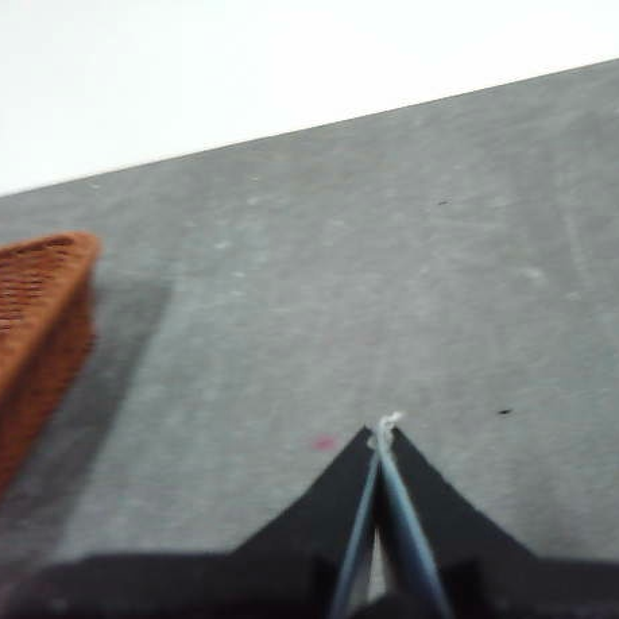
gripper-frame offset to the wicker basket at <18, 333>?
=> Left by 18.5 cm; down by 4.5 cm; forward by 17.0 cm.
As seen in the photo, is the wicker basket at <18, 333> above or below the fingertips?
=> Above.
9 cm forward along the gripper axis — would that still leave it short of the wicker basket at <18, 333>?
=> Yes.
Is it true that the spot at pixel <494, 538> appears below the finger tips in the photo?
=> Yes.
